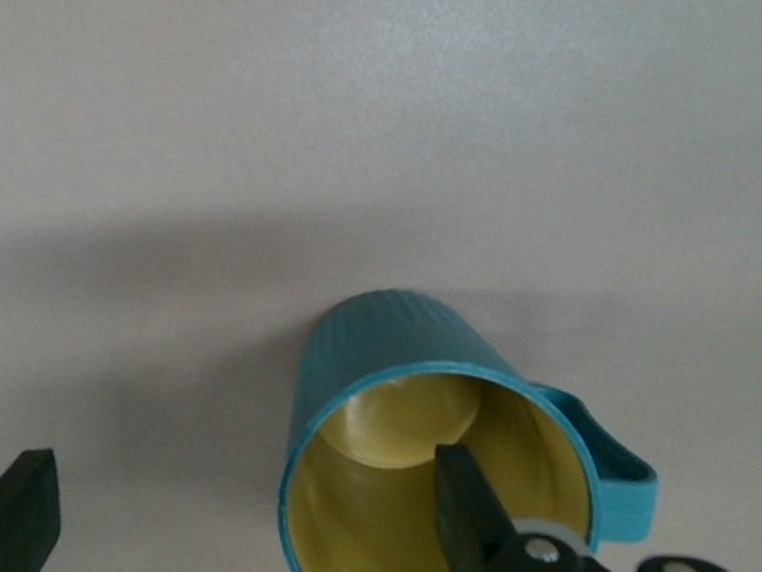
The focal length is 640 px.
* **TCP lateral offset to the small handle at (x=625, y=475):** 10.4 cm to the right
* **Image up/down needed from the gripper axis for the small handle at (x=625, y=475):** down
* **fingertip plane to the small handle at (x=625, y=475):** 1.1 cm
